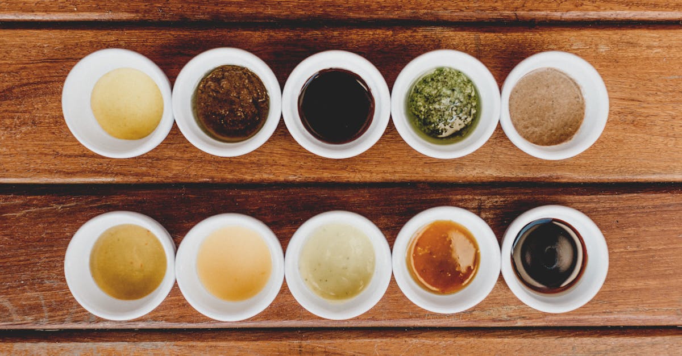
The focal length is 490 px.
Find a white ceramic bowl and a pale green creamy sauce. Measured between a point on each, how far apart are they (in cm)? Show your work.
White ceramic bowl: pixel (87, 282), depth ≈ 30.7 cm
Pale green creamy sauce: pixel (337, 261), depth ≈ 31.5 cm
Difference across the image ≈ 15.8 cm
Depth difference = 31.5 − 30.7 = 0.8 cm
Total distance = √(difference across the image² + depth difference²) = √(15.8² + 0.8²) = 15.8 cm
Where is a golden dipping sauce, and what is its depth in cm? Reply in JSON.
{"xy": [127, 262], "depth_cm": 31.5}
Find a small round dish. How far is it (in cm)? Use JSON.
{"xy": [84, 112], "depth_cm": 30.5}
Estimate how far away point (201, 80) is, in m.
0.302
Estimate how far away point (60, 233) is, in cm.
32.6
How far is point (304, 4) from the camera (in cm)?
32.2
